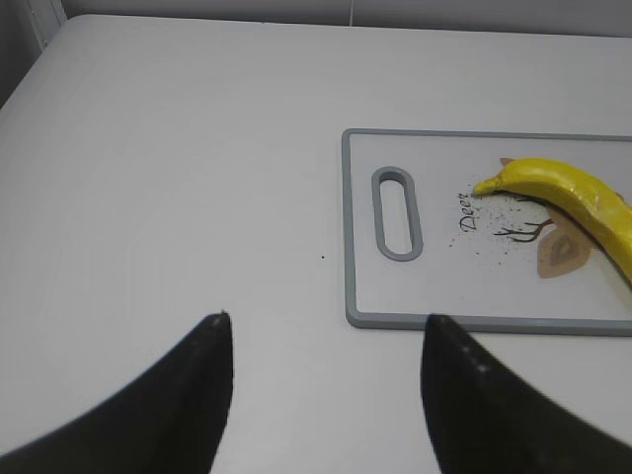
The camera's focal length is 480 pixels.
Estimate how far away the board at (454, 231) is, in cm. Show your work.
True span ~ 21.4 cm
Edge pixels: (344, 228), (587, 235)
Apparent span = sqrt((587 - 344)**2 + (235 - 228)**2) = 243 px
Depth = focal length * true span / apparent span = 480 * 21.4 / 243 = 42.3 cm
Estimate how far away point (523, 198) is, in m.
0.456
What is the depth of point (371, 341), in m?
0.366
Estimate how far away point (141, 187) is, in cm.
45.7
